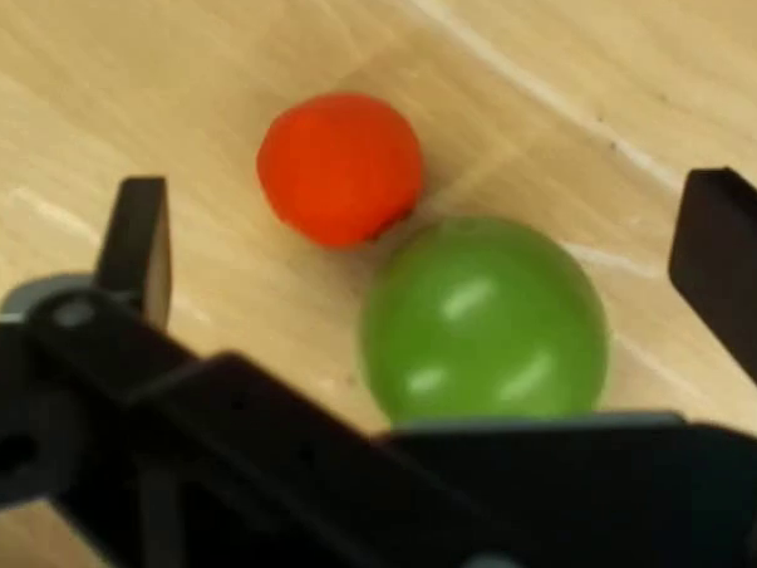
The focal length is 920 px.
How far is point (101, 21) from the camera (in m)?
0.29
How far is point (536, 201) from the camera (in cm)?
27.4
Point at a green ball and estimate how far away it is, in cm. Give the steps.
Location: (482, 312)
Opposite edges: (362, 324), (602, 313)
Size in pixels = √((602 - 362)² + (324 - 313)²) = 240 px
Actual size ≈ 6.0 cm
Depth = focal length × actual size / size in pixels = 920 × 6.0 / 240 = 23.0 cm
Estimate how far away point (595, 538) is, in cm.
7.9
